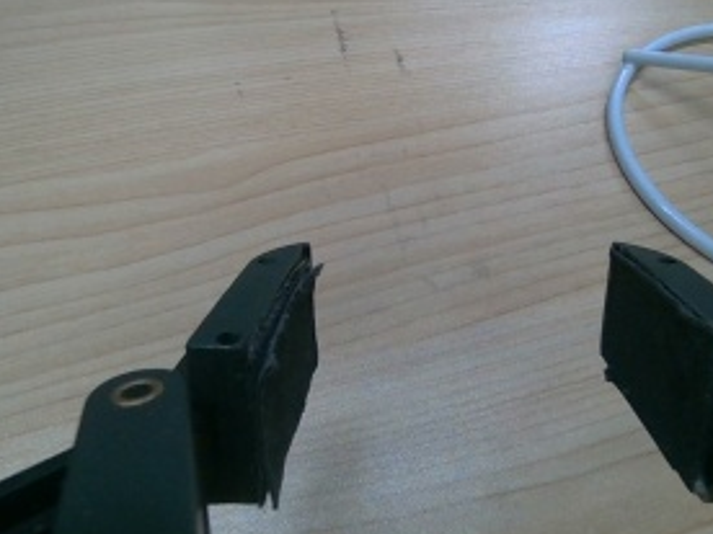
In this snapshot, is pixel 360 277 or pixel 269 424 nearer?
pixel 269 424

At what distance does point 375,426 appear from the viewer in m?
0.14

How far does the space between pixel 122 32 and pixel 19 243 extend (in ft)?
0.35

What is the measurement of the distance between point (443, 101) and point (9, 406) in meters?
0.17

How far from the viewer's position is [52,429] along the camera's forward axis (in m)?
0.15

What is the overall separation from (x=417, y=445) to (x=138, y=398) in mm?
89

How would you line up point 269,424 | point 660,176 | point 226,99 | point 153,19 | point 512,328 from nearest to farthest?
point 269,424 < point 512,328 < point 660,176 < point 226,99 < point 153,19

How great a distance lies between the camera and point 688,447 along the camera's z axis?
7.6 centimetres

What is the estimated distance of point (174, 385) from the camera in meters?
0.07

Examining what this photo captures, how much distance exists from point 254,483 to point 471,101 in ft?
0.56

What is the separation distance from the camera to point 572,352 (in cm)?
15.3

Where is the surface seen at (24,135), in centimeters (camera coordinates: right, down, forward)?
(-11.8, -4.7, 20.8)

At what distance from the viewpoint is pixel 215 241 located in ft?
0.59

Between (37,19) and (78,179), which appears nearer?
(78,179)

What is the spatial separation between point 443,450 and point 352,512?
26 millimetres

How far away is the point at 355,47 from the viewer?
0.747 ft

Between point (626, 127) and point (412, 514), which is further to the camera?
point (626, 127)

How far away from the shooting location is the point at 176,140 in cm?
20.3

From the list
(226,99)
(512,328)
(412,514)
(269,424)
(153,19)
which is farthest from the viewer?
(153,19)

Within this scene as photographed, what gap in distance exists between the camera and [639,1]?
0.24 meters

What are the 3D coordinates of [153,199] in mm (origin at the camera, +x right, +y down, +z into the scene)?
(-66, -22, 189)

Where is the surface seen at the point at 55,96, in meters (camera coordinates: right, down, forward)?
(-0.113, -0.064, 0.219)

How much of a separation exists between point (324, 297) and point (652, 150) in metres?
0.13
